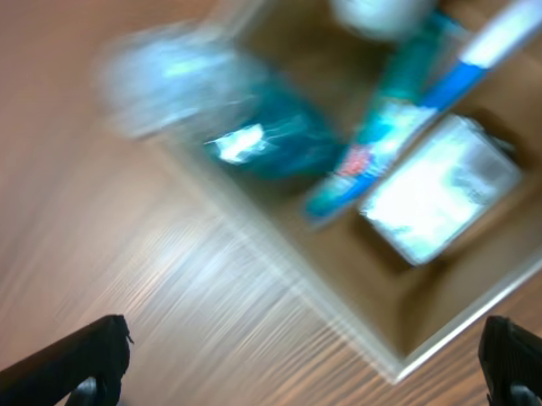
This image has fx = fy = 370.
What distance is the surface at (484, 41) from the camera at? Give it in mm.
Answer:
about 164 mm
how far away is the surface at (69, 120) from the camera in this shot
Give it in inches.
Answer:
about 13.5 in
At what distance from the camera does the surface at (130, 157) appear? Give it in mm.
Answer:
about 325 mm
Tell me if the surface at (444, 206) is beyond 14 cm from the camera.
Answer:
yes
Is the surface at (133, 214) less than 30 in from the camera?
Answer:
yes
